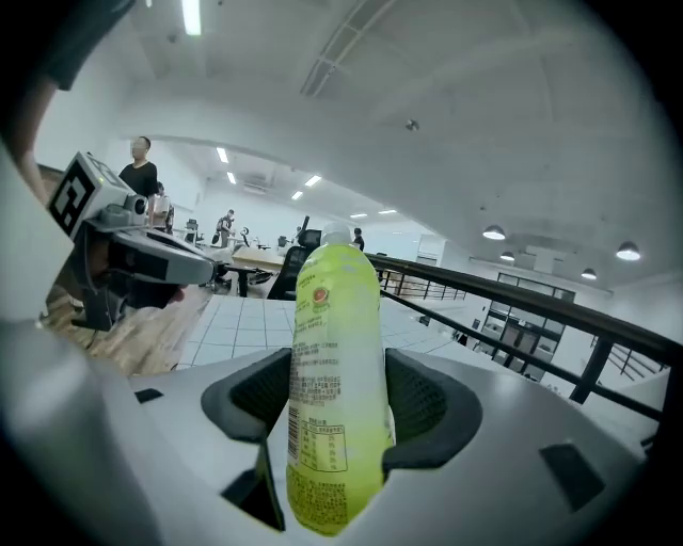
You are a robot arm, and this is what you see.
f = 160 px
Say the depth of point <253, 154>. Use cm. Around 189.3 cm.
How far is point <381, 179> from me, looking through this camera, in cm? Around 278.2 cm.
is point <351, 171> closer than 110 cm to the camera No.
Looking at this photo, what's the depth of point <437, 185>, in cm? Around 324.9 cm.
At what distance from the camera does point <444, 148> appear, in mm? Around 2291 mm.
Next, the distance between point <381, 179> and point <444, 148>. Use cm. Around 140.3 cm.
